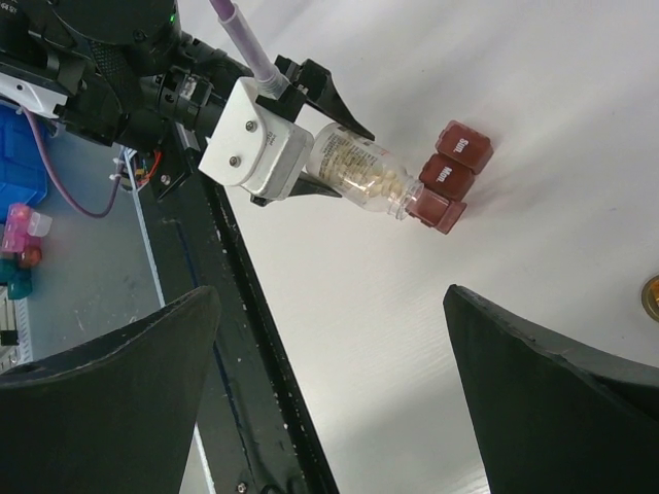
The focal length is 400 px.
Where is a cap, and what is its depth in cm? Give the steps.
Pixel: (434, 210)
Edge pixels: (428, 225), (441, 196)
Size in the image = √((441 - 428)² + (225 - 196)²) = 32 px
Real size ≈ 2.7 cm
Depth = focal length × real size / size in the image = 400 × 2.7 / 32 = 33.8 cm
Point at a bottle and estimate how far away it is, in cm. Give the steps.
Pixel: (346, 162)
Edge pixels: (367, 209), (398, 160)
Size in the image = √((398 - 367)² + (209 - 160)²) = 58 px
Real size ≈ 4.5 cm
Depth = focal length × real size / size in the image = 400 × 4.5 / 58 = 31.0 cm
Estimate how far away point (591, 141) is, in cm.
30.6
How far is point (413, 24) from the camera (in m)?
0.405
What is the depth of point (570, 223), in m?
0.304
